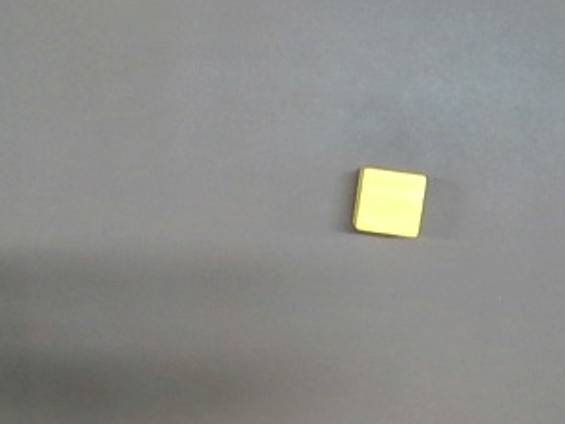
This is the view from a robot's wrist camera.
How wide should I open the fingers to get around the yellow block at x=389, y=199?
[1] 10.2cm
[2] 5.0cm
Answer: 2
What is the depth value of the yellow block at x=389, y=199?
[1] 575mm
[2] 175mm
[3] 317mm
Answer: 1
